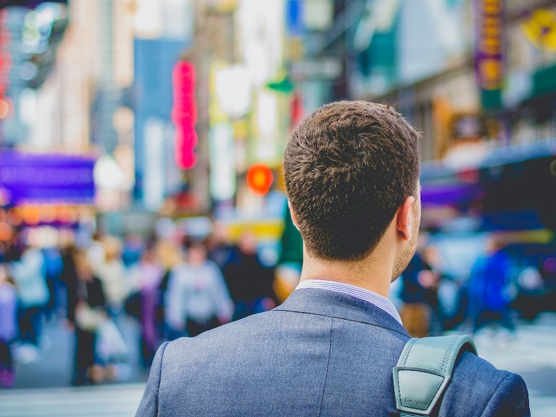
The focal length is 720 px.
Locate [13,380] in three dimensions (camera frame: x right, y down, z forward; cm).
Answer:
(-389, 254, 1073)

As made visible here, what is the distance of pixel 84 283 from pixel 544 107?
1915 cm

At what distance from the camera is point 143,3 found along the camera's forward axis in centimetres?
7409

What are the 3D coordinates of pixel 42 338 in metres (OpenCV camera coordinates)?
(-5.17, 2.85, 15.98)

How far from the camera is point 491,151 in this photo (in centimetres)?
2676

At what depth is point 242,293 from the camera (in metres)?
11.1

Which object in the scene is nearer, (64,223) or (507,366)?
(507,366)

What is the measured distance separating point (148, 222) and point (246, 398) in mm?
52298

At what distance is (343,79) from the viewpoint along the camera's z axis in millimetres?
14844

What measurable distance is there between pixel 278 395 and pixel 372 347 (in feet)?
0.71

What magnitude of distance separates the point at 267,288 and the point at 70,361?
13.1 feet

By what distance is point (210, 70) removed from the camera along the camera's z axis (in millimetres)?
63183

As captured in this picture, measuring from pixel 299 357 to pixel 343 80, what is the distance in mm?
13759

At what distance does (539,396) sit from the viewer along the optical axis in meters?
8.18

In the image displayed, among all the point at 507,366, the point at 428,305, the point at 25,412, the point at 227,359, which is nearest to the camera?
the point at 227,359

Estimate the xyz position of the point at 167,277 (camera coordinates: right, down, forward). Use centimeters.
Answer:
(-183, 114, 1201)

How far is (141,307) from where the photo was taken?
12019 millimetres

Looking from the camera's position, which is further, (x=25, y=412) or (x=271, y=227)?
(x=271, y=227)

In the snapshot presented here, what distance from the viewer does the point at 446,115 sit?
29.8 m

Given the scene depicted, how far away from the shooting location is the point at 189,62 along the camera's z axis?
49.0 metres

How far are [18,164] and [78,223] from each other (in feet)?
99.2

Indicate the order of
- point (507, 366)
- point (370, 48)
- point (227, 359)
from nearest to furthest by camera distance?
point (227, 359) → point (507, 366) → point (370, 48)

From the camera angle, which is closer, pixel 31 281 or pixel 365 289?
pixel 365 289
